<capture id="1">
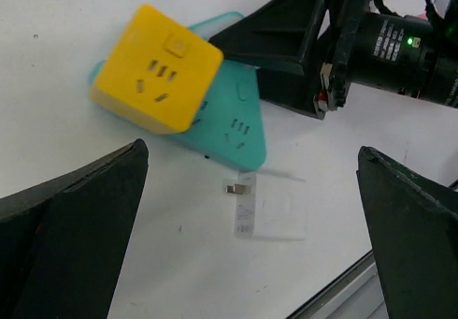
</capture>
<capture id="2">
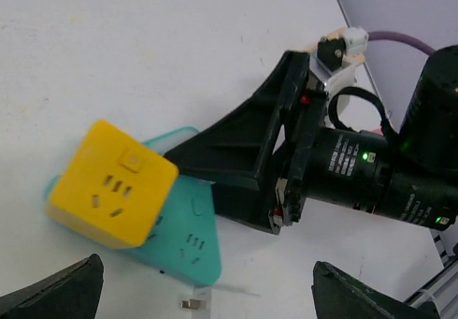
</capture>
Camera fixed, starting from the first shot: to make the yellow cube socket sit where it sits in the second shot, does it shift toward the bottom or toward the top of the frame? Toward the bottom
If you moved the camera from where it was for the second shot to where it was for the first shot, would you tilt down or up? Down
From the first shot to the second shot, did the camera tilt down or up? Up
